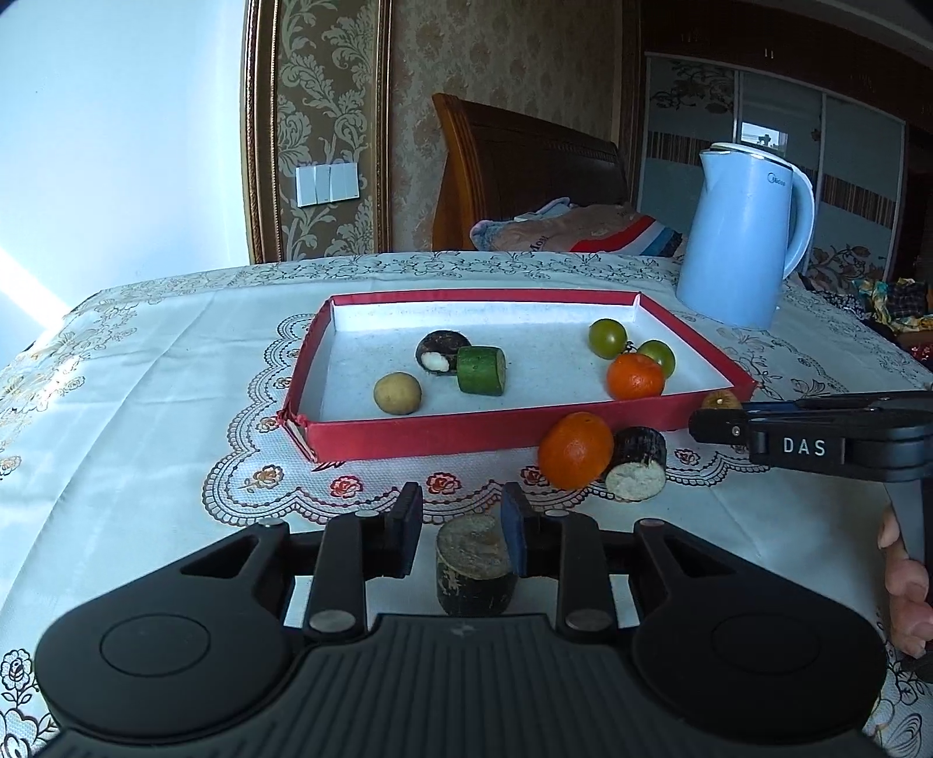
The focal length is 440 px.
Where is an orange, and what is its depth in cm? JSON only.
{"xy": [575, 451], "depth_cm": 21.3}
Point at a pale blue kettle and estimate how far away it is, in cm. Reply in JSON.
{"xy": [740, 256], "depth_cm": 44.7}
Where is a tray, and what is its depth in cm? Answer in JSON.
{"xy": [361, 338], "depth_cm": 37.8}
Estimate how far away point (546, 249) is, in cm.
111.1
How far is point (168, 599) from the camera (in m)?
0.055
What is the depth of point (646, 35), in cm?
248.2
